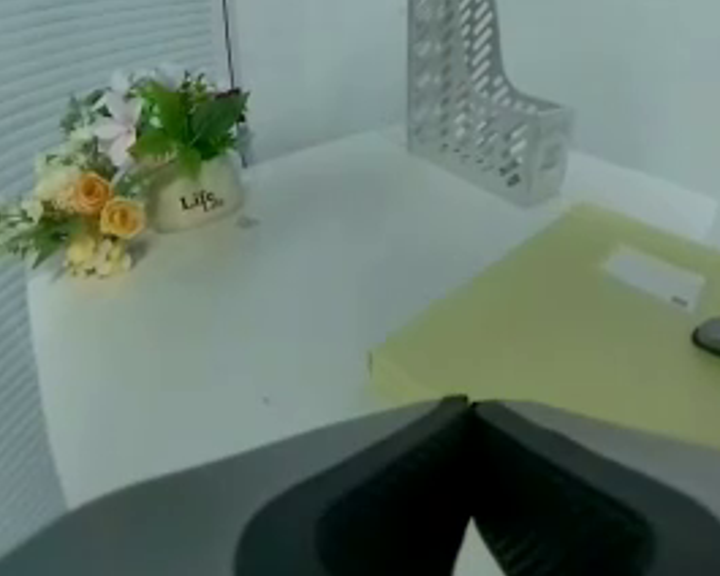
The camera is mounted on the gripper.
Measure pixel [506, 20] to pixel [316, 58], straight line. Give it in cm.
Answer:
Roughly 54.7 centimetres in a straight line.
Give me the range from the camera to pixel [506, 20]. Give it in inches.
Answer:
31.2 inches from the camera.
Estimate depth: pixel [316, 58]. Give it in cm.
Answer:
Approximately 106.5 centimetres.
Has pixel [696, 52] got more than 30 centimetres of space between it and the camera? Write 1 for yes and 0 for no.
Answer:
1
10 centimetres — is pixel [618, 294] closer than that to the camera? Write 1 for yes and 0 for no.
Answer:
0
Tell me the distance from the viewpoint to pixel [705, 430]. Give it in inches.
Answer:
Approximately 7.7 inches.
